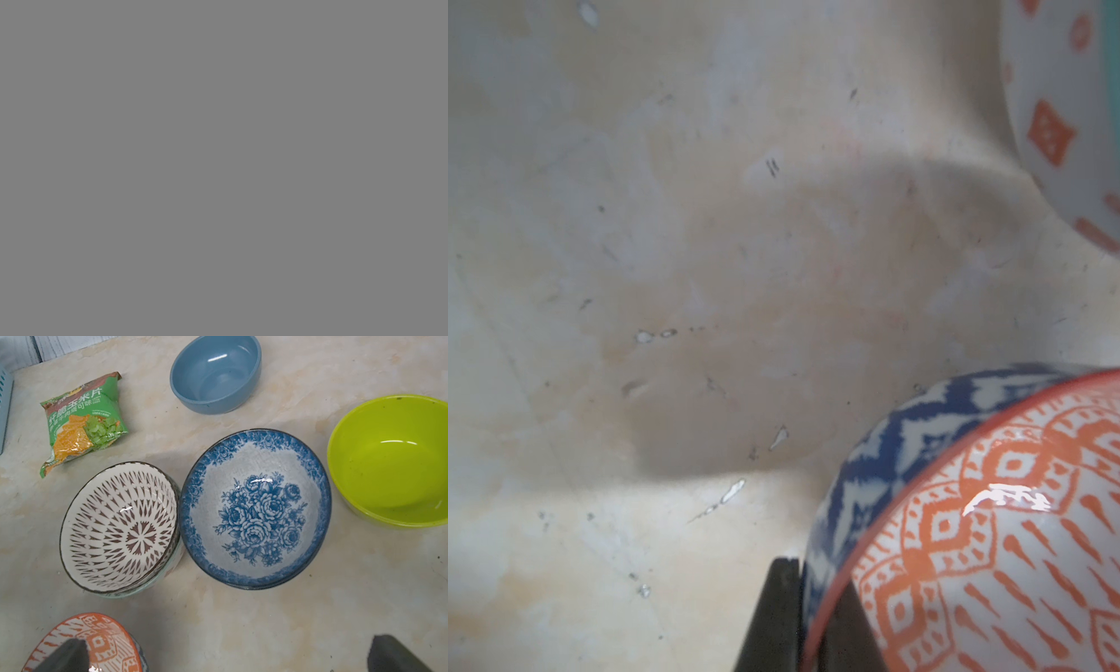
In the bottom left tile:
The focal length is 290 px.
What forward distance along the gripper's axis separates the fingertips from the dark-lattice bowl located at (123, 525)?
Approximately 172 mm.
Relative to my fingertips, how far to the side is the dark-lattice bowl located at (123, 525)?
Maybe 102 mm to the left.
